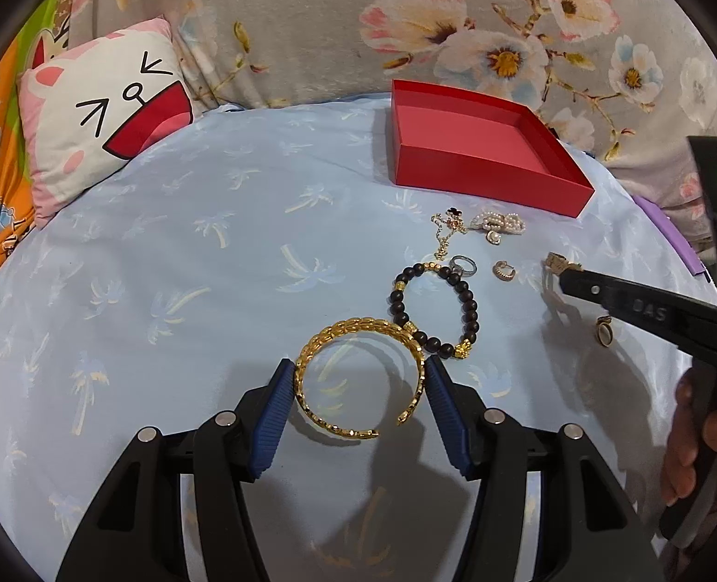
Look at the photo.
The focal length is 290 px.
(1) How far is the spot at (349, 177) from where the picture was taken (cm)?
Solution: 27.4
(2) Find the depth of the spot at (465, 442). I need it in cm.
Solution: 6.5
(3) How far does the spot at (487, 58) lie from the point of view of this shot (cm)?
Solution: 33.8
(4) Depth estimate for the spot at (376, 165), please. I need it in cm.
Solution: 29.8
(5) Could you estimate how far the spot at (303, 96) is from the camera (cm)?
Solution: 45.2
(6) The spot at (459, 474) — depth (cm)?
Solution: 10.5
(7) How much distance separates the camera from the spot at (188, 277) (cm)?
Solution: 17.4
